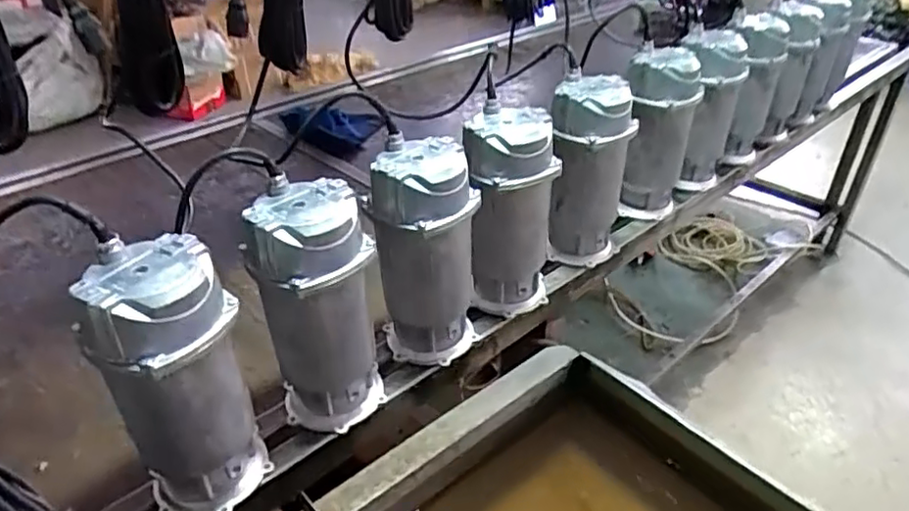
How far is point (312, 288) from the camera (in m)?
0.697
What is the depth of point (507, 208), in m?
0.861
